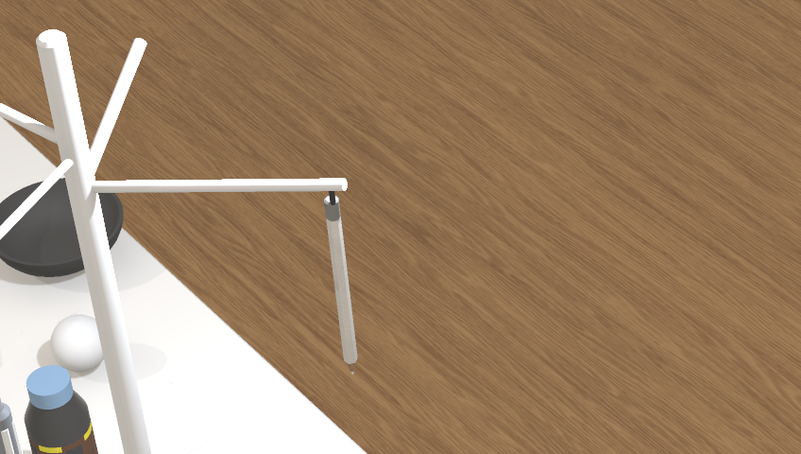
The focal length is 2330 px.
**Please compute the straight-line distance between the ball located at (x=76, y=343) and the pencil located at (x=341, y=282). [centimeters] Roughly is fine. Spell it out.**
forty-eight centimetres

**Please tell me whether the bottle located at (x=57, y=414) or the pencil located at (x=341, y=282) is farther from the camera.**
the bottle

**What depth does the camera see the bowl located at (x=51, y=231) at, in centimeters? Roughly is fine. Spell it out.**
one hundred eighty-seven centimetres

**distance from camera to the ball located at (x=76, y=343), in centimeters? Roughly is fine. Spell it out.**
one hundred seventy-two centimetres

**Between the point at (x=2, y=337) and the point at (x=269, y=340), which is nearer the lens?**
the point at (x=2, y=337)

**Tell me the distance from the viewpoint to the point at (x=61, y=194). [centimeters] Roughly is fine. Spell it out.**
one hundred eighty-eight centimetres

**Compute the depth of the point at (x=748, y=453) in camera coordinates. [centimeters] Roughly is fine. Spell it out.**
two hundred sixty centimetres

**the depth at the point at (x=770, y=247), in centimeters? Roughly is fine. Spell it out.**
two hundred eighty-seven centimetres

